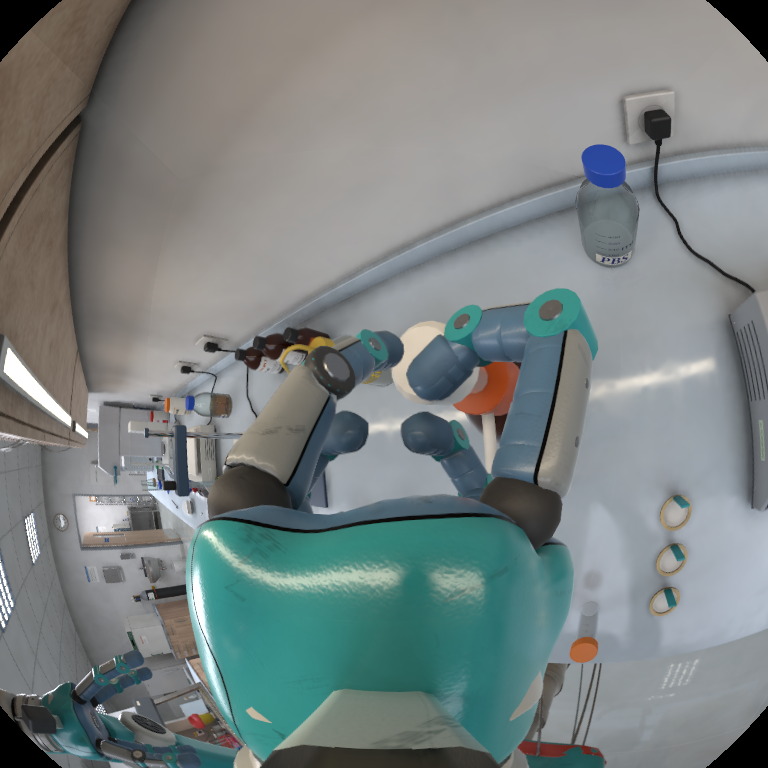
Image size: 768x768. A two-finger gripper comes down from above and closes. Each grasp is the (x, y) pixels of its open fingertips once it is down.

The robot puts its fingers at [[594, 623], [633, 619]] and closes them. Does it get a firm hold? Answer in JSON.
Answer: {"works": false, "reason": "finger_hits_object"}

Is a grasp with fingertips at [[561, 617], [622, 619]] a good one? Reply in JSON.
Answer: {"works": false, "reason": "slips"}

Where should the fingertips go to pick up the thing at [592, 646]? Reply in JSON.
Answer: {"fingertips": [[565, 639], [606, 637]]}

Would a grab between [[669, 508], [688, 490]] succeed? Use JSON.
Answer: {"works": true}

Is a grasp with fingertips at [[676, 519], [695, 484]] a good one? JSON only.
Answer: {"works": true}

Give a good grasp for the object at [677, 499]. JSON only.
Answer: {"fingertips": [[679, 514], [694, 491]]}

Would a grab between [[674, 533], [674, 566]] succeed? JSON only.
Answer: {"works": true}

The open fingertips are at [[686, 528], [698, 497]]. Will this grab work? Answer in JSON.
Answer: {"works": false, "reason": "misses"}

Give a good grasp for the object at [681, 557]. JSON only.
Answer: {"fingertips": [[654, 587], [689, 538]]}

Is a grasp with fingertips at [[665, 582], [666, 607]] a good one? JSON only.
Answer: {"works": true}

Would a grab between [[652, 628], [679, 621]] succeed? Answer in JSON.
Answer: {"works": false, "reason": "misses"}

